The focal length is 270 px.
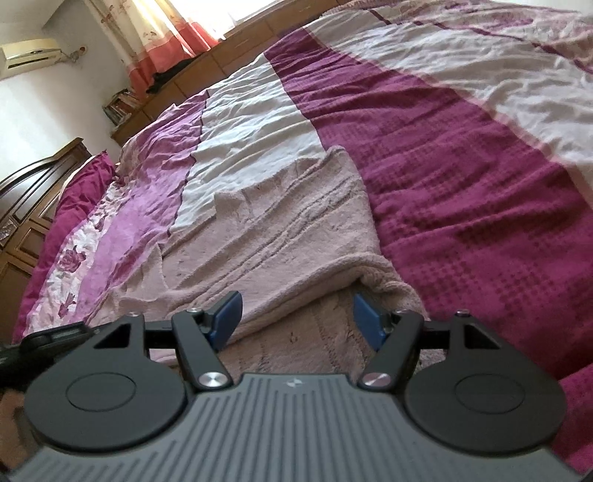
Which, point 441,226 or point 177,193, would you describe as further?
point 177,193

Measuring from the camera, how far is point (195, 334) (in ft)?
0.25

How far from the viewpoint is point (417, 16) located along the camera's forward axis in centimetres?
57.2

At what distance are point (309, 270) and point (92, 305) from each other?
1.648 ft

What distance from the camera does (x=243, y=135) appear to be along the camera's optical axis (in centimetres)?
54.5

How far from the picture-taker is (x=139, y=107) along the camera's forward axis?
79.55 inches

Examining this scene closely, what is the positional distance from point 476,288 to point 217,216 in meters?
0.32

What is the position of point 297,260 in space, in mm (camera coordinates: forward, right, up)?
(225, 2, -24)

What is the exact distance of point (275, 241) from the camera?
0.844 feet

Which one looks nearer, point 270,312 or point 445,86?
point 270,312

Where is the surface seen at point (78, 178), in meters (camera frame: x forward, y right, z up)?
(1.064, -1.099, 0.262)

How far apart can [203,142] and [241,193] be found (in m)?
0.44

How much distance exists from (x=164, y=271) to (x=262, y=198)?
0.18 metres

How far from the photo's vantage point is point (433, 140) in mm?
244

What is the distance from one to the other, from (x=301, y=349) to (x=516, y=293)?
0.466 feet

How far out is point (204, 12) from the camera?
1.91m

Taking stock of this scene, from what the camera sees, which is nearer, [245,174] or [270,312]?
[270,312]

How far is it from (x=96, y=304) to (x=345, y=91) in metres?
0.62

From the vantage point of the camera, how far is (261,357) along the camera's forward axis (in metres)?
0.18

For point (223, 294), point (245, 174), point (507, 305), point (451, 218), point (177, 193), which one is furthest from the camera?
point (177, 193)

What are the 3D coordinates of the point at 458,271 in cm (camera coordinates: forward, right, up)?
(15.3, 10.3, -2.6)

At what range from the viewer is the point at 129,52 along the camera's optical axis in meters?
1.85

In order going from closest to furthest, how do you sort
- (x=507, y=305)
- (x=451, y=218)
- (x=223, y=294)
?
(x=507, y=305) → (x=451, y=218) → (x=223, y=294)
